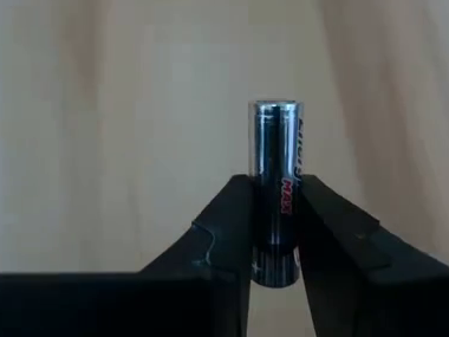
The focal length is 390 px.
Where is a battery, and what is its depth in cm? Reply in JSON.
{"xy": [275, 177], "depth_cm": 9.8}
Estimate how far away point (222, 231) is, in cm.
7.1
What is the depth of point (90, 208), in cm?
16.0
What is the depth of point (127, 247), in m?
0.156
